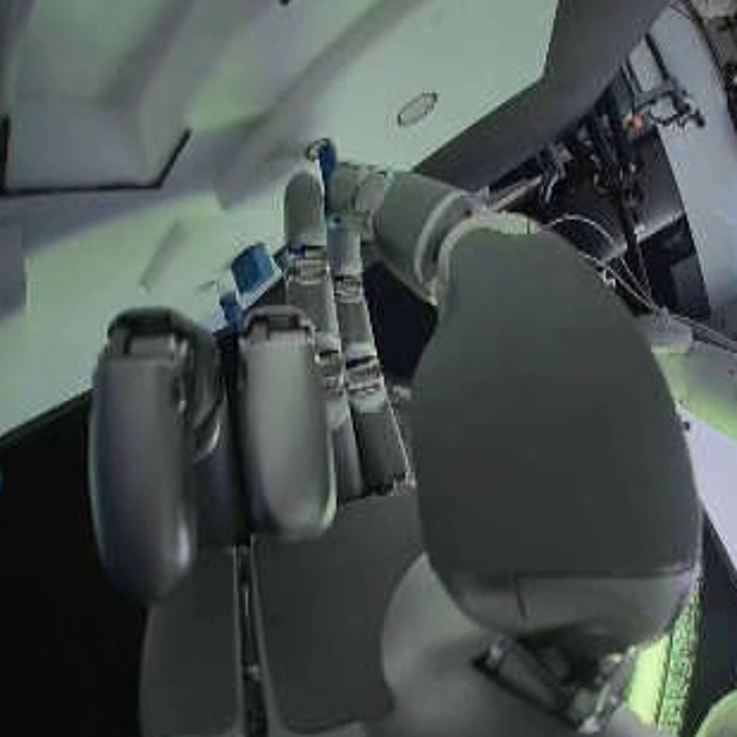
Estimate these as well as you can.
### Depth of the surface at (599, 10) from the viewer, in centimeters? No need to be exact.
11

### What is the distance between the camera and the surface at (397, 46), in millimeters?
85

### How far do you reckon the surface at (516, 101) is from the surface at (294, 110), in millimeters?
206

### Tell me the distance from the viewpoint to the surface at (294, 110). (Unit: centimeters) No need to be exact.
9

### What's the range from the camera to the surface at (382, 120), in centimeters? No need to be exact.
13

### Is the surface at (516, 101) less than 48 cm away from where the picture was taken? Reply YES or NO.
YES

